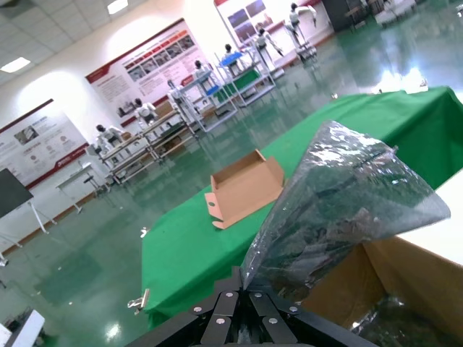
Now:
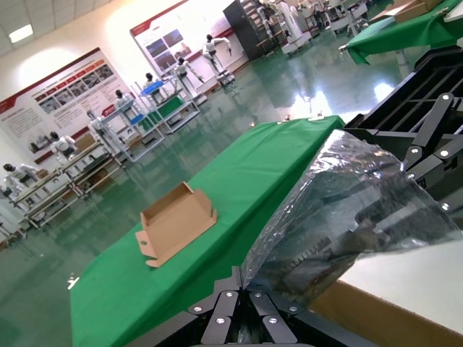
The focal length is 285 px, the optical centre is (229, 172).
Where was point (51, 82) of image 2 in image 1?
[139, 52]
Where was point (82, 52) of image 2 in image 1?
[168, 23]
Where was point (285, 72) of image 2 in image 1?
[375, 46]
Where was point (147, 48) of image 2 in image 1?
[229, 18]
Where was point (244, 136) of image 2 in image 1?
[326, 107]
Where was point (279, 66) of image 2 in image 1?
[369, 38]
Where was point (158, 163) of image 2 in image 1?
[229, 135]
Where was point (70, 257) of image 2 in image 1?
[144, 213]
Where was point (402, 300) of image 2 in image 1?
out of view
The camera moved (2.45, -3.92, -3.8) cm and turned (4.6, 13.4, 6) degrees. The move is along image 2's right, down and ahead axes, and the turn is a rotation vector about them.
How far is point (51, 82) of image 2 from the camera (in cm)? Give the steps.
Match in image 1: (139, 52)
Lens distortion: small
With the camera's turn undone = (139, 52) rotated by (-4.6, -13.4, -6) degrees = (50, 81)
Shift in x = 50 − 51 = -1 px, too small to triangulate
Estimated depth ≈ 704.3 cm
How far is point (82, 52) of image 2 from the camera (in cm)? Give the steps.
Match in image 1: (168, 23)
Lens distortion: small
With the camera's turn undone = (168, 23) rotated by (-4.6, -13.4, -6) degrees = (82, 51)
Shift in y = 51 − 52 = -1 px, too small to triangulate
Estimated depth ≈ 732.6 cm
